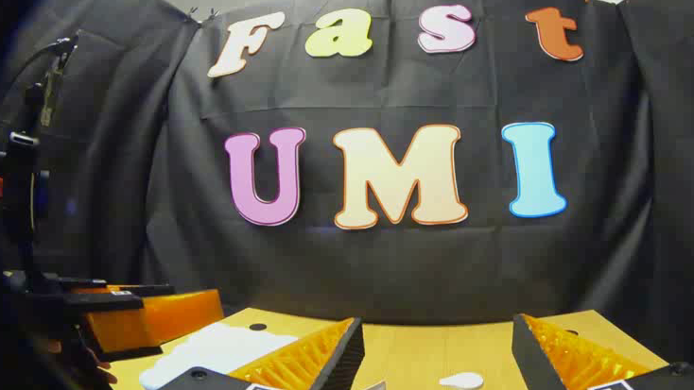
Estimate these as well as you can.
How far off is the surface at column 348, row 187 from whoever took this picture?

0.866 metres

Estimate the camera's range to the surface at column 643, row 86.

0.645 metres

Guess how far the surface at column 275, row 235 is from the lens.

0.917 metres

So how far away from us is the surface at column 449, row 245 in this picture?

0.789 metres

